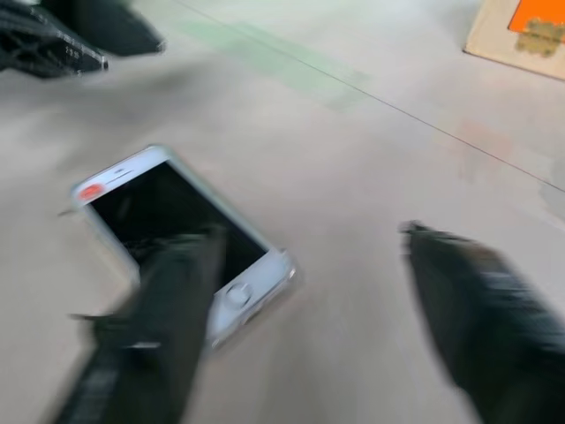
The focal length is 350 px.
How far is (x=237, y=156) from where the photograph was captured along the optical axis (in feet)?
0.69

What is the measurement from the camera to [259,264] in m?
0.15

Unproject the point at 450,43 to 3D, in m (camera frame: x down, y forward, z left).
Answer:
(-0.147, 0.300, -0.149)

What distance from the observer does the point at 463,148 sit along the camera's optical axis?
214 mm

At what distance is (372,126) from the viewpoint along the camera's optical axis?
23.0 cm

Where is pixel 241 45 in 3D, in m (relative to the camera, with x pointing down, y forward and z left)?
(-0.146, 0.304, 0.033)

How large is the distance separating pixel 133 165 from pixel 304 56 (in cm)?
17.6

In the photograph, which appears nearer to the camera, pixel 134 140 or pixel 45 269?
pixel 45 269

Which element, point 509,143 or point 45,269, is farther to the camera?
point 509,143

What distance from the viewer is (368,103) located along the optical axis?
247 mm

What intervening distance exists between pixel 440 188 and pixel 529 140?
78 mm

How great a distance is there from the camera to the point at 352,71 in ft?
0.90

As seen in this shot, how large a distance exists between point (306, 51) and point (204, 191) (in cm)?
18.1

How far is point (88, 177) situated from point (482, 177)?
220 mm

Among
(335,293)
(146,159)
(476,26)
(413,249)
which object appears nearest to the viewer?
(413,249)

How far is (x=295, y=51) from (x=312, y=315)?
23.6 cm

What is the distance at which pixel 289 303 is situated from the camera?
0.481 feet

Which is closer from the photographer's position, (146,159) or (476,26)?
(146,159)

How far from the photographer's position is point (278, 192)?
0.19 meters

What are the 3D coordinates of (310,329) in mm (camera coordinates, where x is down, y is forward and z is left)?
(47, 138, -13)

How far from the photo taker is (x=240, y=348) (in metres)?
0.14

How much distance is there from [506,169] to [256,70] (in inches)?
7.51

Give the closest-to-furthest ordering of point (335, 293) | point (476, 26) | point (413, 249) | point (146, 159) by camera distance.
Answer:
point (413, 249) < point (335, 293) < point (146, 159) < point (476, 26)
